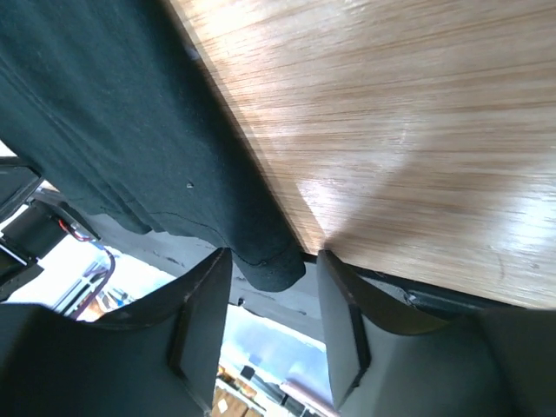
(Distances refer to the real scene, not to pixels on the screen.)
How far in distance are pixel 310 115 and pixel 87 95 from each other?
10.2 cm

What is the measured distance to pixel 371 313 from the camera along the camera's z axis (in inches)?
2.82

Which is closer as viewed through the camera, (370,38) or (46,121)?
(370,38)

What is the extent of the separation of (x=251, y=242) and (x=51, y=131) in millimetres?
150

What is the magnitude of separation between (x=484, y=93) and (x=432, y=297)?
0.087 metres

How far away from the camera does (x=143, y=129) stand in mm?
134

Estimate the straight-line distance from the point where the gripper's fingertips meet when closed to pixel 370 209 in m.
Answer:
0.055

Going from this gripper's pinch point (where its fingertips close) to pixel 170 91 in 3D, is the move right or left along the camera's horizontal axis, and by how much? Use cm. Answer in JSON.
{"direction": "left", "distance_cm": 3.0}

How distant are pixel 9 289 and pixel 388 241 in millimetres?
498

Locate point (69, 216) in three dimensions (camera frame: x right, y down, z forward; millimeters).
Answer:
(-275, 11, 442)

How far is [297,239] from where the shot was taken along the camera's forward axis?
15.3cm

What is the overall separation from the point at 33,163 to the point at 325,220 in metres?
0.257

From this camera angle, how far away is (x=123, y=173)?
17.9 cm

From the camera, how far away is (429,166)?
0.082 m

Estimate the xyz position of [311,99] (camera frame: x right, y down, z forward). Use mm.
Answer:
(8, -27, 85)

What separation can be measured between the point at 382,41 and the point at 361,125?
2.2cm

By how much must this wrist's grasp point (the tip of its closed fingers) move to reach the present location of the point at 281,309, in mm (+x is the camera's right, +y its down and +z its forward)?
(4, 54, 90)

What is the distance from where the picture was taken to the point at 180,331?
2.85 inches

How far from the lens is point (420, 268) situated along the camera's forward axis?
0.389ft

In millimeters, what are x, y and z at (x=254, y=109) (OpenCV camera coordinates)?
(-7, -29, 99)

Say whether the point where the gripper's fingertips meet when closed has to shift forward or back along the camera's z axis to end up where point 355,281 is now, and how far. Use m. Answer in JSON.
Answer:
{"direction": "back", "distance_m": 0.052}

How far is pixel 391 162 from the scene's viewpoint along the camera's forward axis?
0.286 ft

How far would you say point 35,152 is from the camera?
247mm

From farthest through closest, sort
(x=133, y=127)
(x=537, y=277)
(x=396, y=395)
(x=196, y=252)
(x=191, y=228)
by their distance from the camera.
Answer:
(x=196, y=252), (x=191, y=228), (x=133, y=127), (x=537, y=277), (x=396, y=395)

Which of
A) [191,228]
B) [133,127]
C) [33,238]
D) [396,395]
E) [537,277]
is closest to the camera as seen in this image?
[396,395]

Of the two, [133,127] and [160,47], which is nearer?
[160,47]

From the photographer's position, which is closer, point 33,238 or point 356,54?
point 356,54
